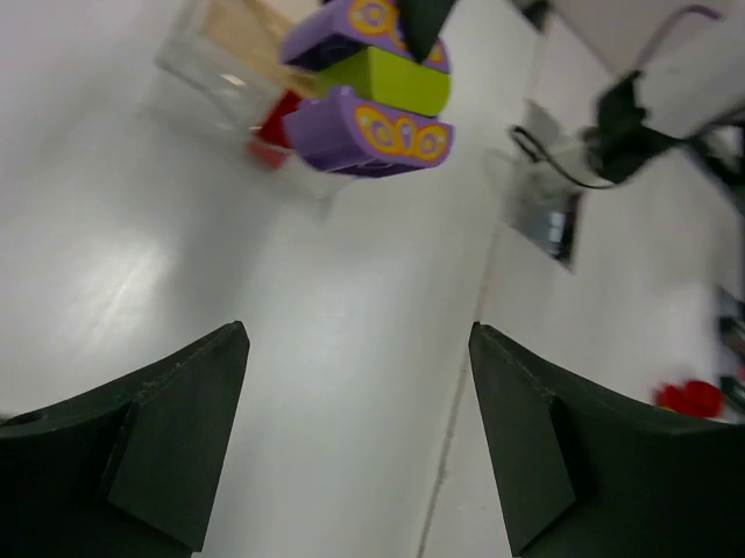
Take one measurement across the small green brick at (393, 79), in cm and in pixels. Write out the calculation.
True size ≈ 5.0 cm
Edges: (328, 68), (449, 90)
Apparent size = √((449 − 328)² + (90 − 68)²) = 123 px
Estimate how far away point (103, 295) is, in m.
0.300
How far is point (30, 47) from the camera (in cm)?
30.8
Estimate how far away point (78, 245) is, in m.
0.299
